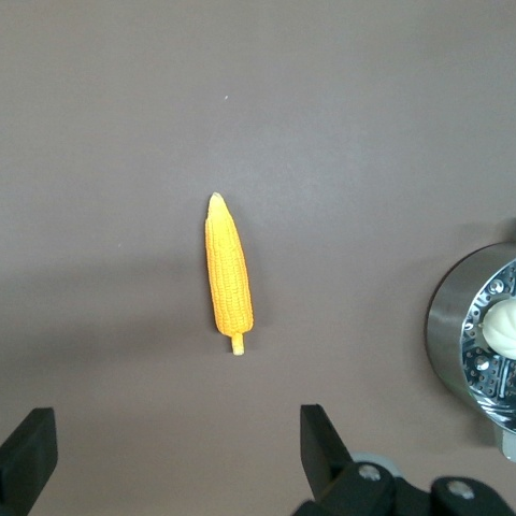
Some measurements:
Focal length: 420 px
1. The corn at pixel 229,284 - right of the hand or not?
Yes.
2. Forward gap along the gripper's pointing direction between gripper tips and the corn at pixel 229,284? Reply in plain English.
To be level with the corn at pixel 229,284, the gripper must still advance 34.8 centimeters.
